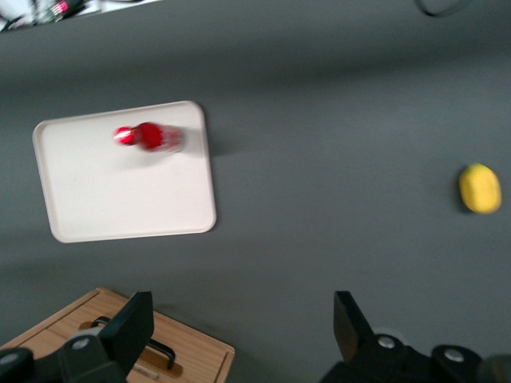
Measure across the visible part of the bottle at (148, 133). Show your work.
True size ≈ 4.7 cm
Endpoints: (148, 122), (148, 151)
Size in the image = 151 - 122 = 29 px
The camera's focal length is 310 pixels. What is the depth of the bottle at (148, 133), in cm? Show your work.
Depth = focal length · true size / size in the image = 310 · 4.7 / 29 = 50.2 cm
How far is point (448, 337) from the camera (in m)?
0.606
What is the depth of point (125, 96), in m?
0.615
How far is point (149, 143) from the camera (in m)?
0.487
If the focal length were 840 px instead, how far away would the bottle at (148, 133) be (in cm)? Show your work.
Depth = focal length · true size / size in the image = 840 · 4.7 / 29 = 136.1 cm
